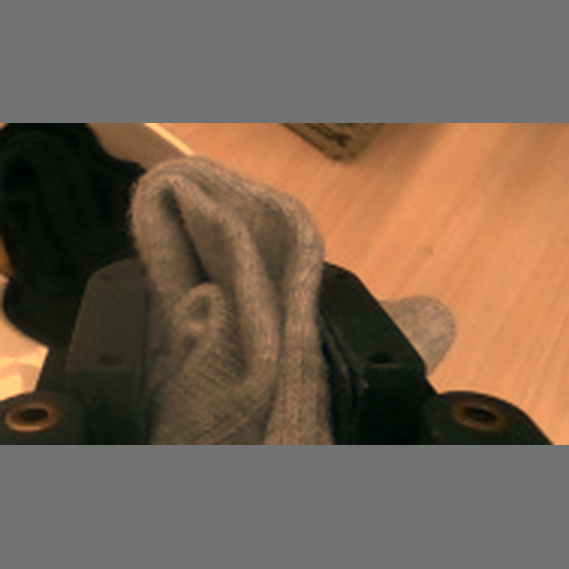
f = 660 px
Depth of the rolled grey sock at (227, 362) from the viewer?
roughly 85 mm
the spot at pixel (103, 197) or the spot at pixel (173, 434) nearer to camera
the spot at pixel (173, 434)
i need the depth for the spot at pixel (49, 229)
roughly 165 mm
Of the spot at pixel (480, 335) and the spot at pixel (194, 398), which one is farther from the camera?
the spot at pixel (480, 335)
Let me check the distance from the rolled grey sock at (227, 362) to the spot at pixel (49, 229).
roughly 100 mm
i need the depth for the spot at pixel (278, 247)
roughly 98 mm
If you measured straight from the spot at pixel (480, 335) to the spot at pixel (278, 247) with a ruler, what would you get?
roughly 212 mm
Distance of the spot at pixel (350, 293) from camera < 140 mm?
yes
